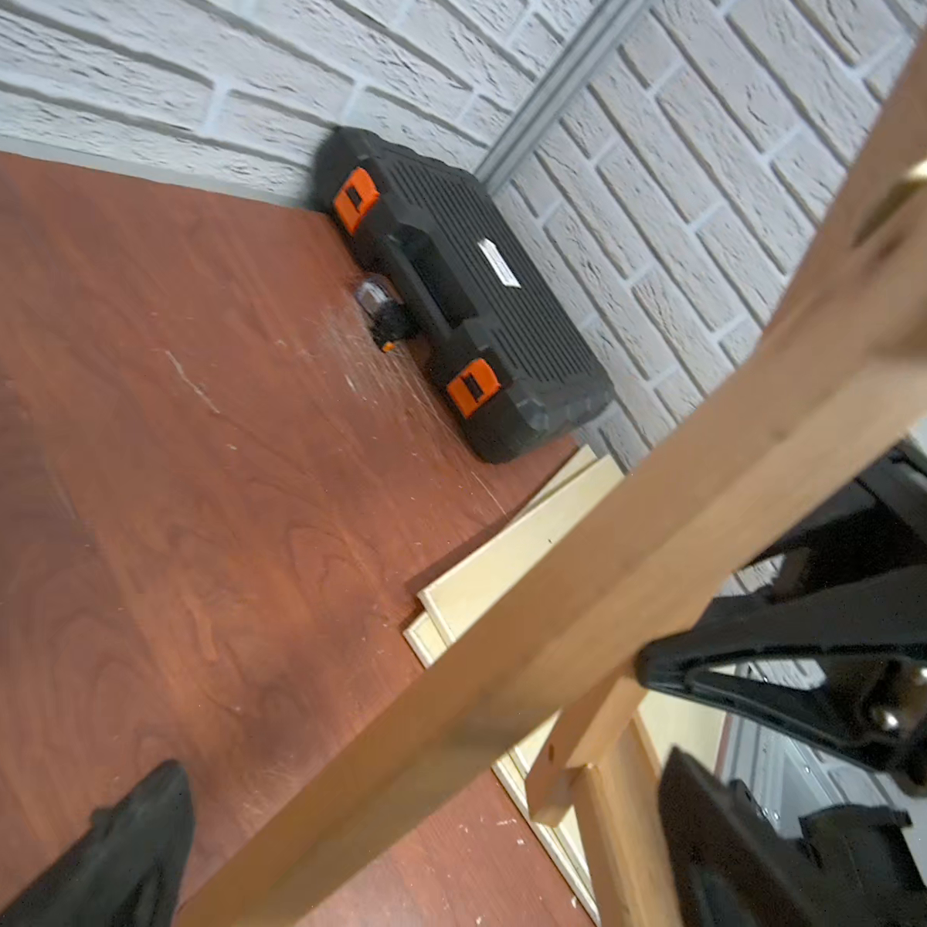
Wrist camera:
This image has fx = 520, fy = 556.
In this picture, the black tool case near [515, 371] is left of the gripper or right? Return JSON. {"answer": "right"}
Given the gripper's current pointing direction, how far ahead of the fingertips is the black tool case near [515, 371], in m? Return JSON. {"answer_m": 0.428}
